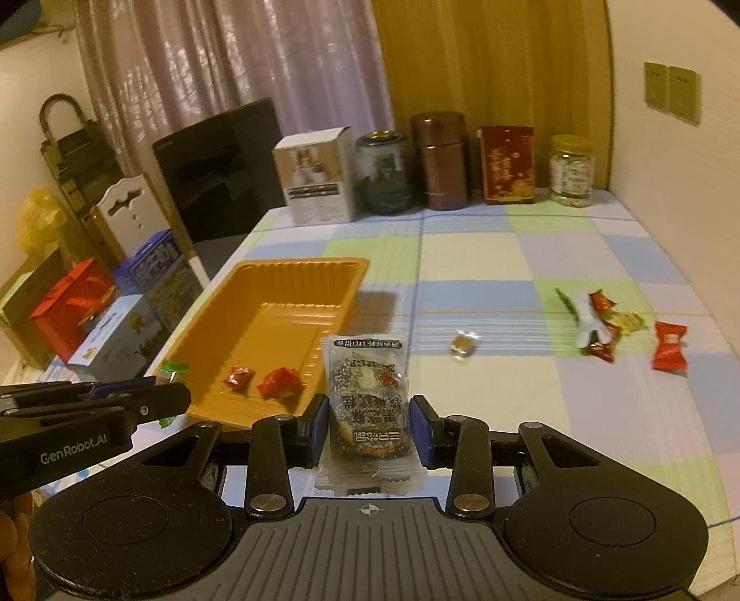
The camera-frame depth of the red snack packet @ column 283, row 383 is 350 millimetres.
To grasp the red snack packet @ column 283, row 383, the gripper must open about 31 millimetres.
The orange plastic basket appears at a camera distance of 501 millimetres.
